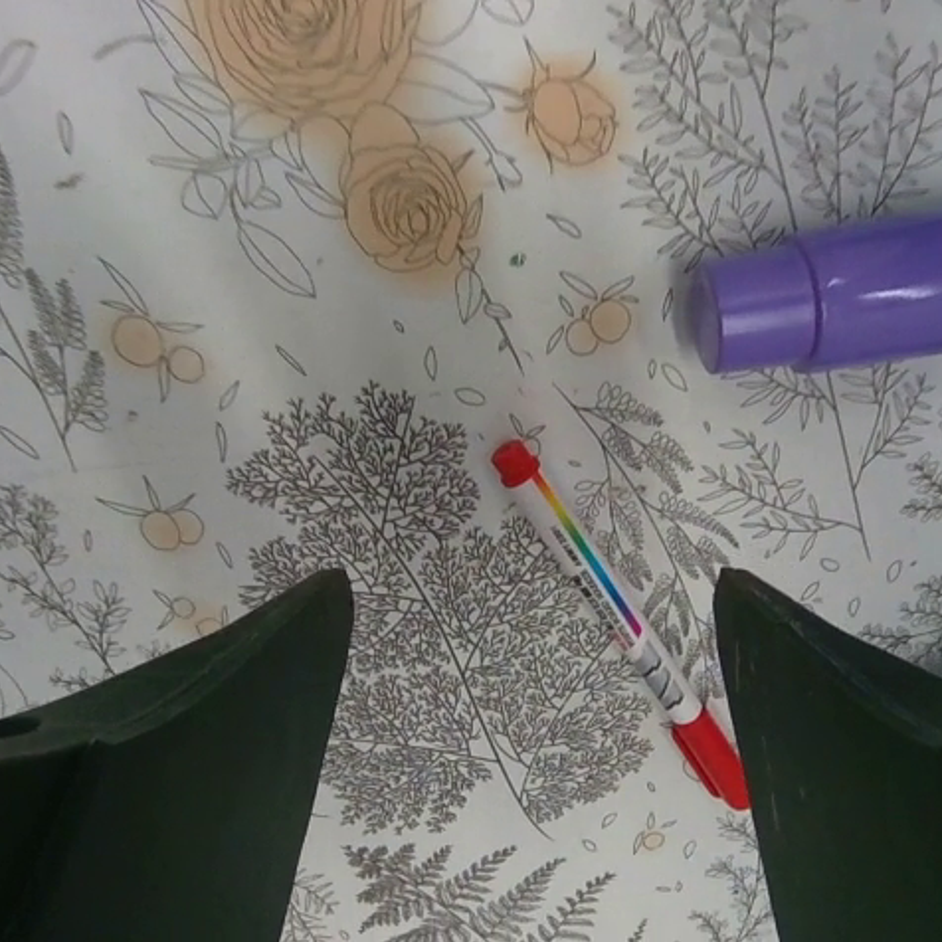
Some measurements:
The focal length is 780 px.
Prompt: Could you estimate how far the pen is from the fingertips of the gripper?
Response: Around 0.114 meters, I'd say.

